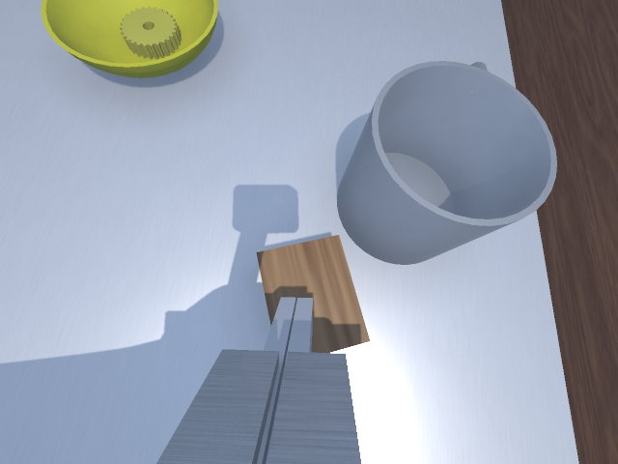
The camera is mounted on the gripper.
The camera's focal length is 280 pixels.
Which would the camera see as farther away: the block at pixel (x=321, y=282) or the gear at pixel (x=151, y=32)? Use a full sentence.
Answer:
For the block at pixel (x=321, y=282) versus the gear at pixel (x=151, y=32), the deeper object is the gear.
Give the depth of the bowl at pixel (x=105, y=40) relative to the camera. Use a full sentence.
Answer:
The camera sees the bowl at pixel (x=105, y=40) at a depth of 8.8 inches.
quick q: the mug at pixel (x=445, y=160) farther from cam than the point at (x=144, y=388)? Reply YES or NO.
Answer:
YES
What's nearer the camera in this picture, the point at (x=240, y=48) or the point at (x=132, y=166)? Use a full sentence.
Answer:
Between the point at (x=240, y=48) and the point at (x=132, y=166), the one that comes first in depth is the point at (x=132, y=166).
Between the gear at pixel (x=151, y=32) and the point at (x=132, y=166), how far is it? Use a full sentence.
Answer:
Between the point at (x=132, y=166) and the gear at pixel (x=151, y=32), the distance is 4.3 inches.
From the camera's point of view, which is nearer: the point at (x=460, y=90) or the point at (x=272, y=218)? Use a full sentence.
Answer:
Between the point at (x=460, y=90) and the point at (x=272, y=218), the one that comes first in depth is the point at (x=460, y=90).
